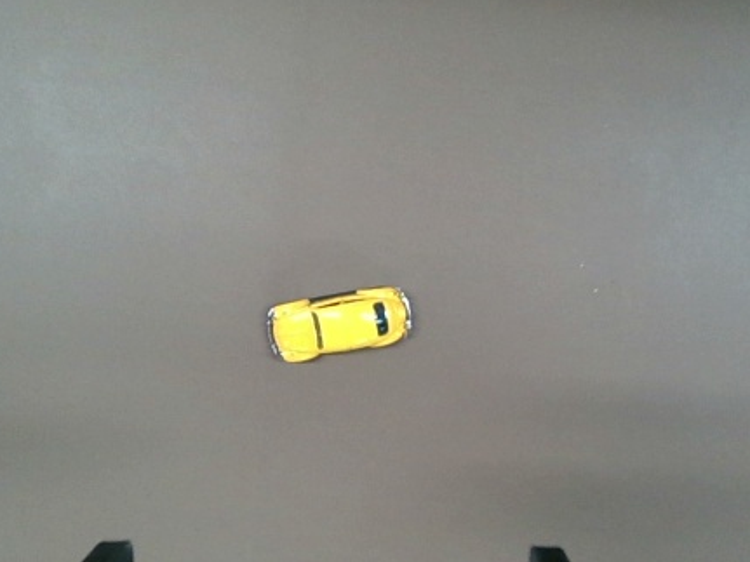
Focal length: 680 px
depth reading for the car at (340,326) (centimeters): 51.2
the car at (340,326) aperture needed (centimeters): 4.4
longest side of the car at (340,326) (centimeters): 11.0
